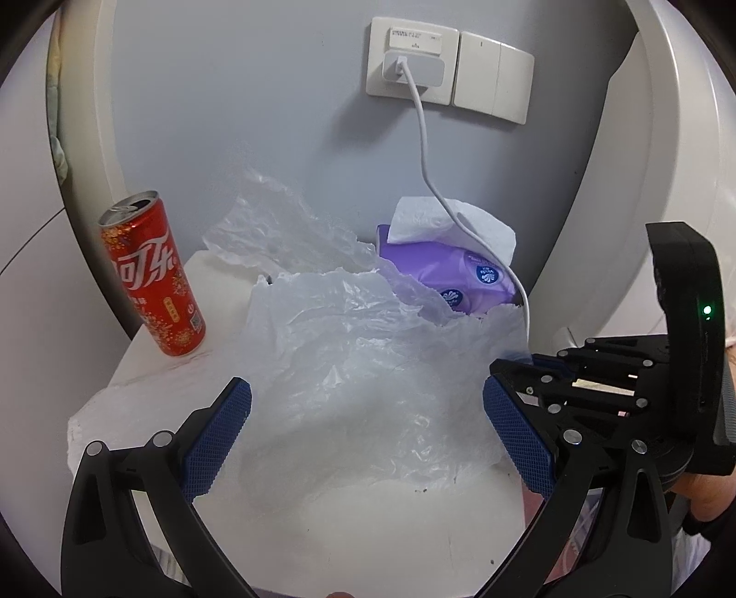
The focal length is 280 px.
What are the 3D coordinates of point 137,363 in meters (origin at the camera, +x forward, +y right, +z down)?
(0.213, -0.225, 0.064)

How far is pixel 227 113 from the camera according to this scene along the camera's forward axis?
0.779 feet

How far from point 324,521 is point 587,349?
0.209 meters

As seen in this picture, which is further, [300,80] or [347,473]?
[300,80]

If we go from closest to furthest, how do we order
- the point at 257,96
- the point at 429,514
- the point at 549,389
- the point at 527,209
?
1. the point at 549,389
2. the point at 429,514
3. the point at 257,96
4. the point at 527,209

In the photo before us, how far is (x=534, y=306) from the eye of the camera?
34.1cm

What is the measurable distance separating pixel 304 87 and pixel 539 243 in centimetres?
34.9

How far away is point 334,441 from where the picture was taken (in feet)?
0.618

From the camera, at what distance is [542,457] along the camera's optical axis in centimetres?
5.9

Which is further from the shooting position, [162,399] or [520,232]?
[520,232]

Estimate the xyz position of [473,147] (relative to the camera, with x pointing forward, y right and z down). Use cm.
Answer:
(26.0, 11.9, -16.5)

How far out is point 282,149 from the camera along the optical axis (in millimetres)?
272

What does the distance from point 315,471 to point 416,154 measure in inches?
12.12

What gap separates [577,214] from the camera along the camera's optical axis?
9.74 inches

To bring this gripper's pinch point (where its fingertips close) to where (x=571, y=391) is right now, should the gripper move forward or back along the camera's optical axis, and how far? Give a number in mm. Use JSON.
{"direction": "back", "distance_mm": 23}

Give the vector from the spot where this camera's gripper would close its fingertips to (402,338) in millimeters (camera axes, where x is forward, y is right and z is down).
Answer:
(72, 29, -7)

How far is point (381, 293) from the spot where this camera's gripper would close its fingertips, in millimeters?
82

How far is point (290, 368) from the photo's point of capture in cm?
19.8

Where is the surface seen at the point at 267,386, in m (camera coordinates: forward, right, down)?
(0.193, -0.070, 0.063)

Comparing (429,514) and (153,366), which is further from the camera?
(153,366)

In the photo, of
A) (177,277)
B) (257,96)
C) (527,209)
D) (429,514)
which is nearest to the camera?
(429,514)

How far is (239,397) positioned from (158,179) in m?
0.353

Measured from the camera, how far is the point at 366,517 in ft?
0.496

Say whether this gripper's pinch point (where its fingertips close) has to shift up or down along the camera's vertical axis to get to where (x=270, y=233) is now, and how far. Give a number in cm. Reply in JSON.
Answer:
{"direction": "up", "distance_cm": 9.3}

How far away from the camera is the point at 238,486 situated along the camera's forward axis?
155 millimetres

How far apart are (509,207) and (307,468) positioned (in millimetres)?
345

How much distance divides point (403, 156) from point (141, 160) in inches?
13.34
